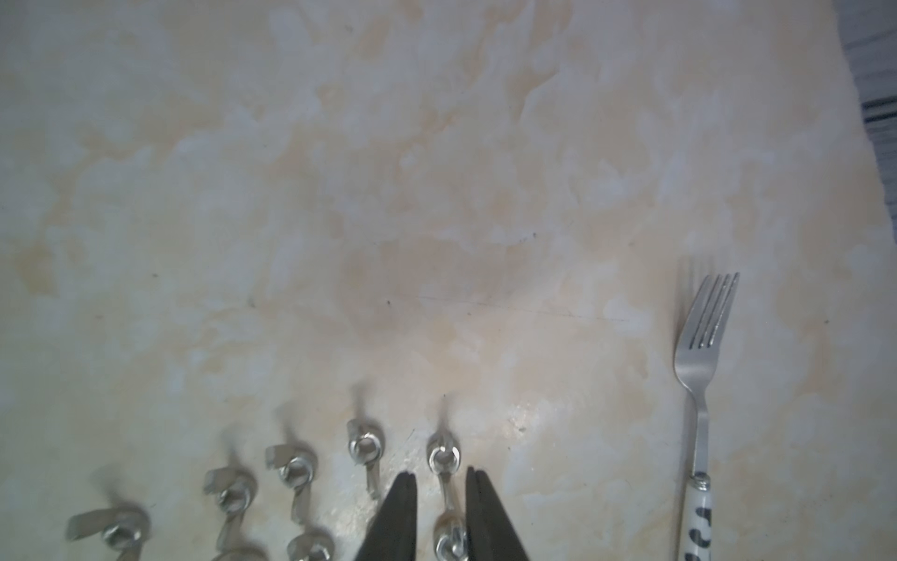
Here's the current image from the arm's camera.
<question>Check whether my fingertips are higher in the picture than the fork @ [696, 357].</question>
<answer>No</answer>
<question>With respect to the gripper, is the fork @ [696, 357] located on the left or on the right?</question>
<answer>Right</answer>
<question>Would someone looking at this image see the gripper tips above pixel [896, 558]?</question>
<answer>Yes</answer>
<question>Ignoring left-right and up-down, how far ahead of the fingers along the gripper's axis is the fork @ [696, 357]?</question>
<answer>Roughly 6.4 centimeters</answer>
